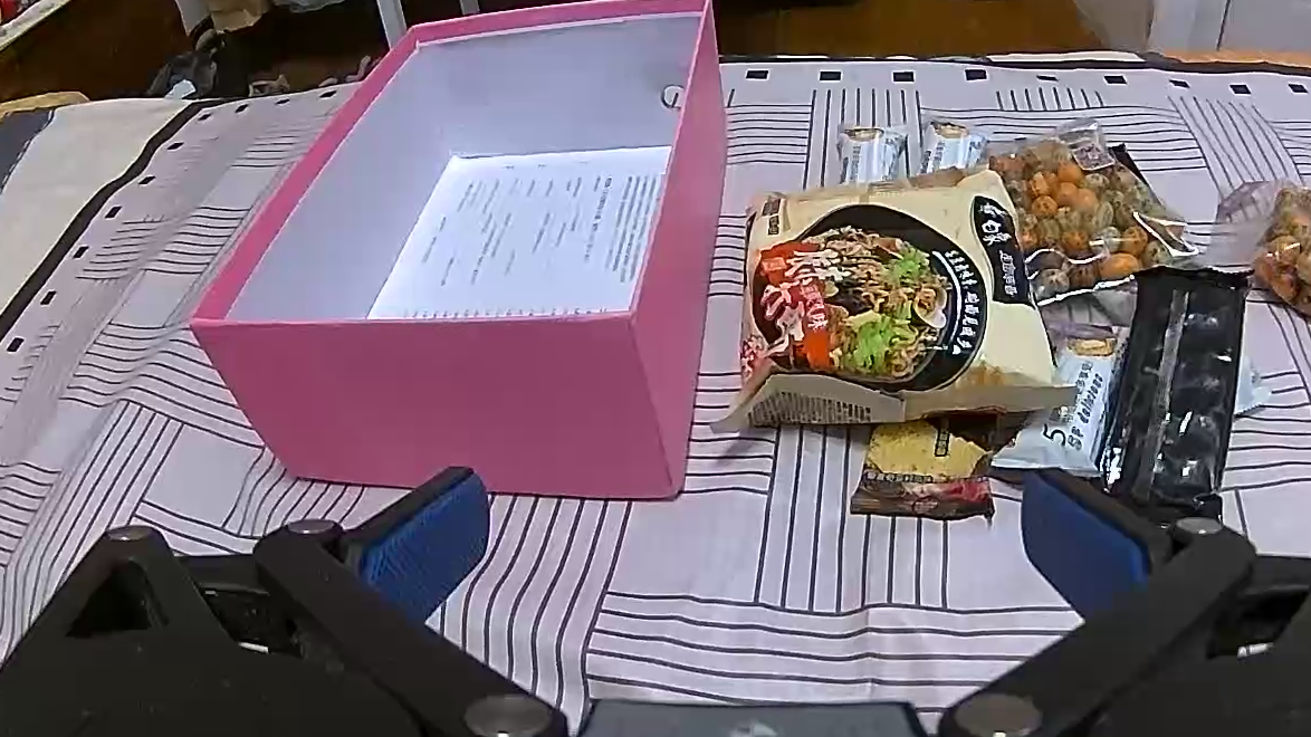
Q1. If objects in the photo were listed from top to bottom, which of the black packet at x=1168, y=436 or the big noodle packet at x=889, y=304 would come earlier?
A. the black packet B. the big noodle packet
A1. B. the big noodle packet

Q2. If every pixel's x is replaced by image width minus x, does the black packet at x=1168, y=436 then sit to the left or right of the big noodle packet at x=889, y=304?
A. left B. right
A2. A. left

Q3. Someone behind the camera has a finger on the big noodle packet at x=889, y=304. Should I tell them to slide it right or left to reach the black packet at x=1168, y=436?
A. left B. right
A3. B. right

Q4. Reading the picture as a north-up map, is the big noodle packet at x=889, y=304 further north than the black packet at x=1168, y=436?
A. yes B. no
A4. A. yes

